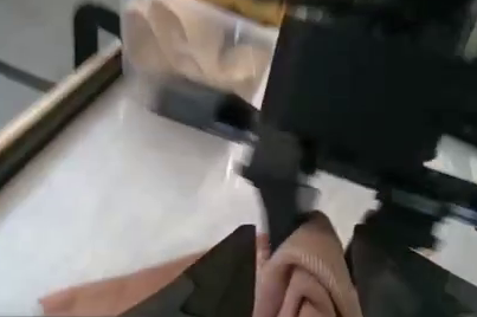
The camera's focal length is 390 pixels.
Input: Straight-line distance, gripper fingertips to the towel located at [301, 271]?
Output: 4.5 cm
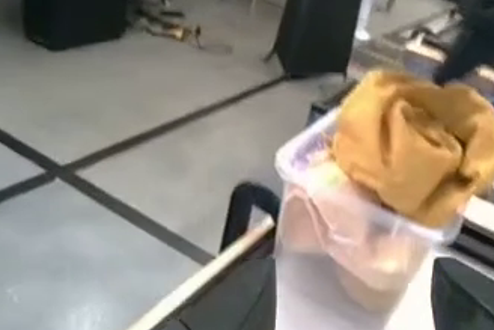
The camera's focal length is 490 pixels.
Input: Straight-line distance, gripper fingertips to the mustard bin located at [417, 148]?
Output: 35.4 cm
